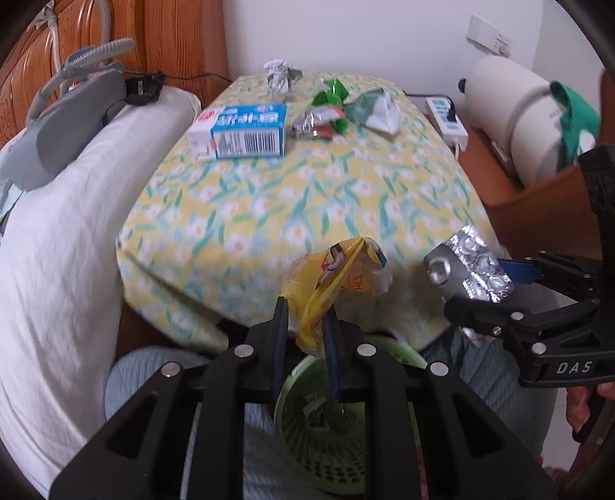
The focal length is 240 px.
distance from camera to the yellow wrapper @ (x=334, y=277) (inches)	4.3
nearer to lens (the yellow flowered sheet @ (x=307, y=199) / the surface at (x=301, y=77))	yellow flowered sheet @ (x=307, y=199)
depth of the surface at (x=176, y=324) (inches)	9.2
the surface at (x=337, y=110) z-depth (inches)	9.8
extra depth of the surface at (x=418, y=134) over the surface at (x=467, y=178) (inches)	2.1
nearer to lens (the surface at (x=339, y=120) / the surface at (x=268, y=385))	surface at (x=268, y=385)
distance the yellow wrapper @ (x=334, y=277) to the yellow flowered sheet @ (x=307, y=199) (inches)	4.5
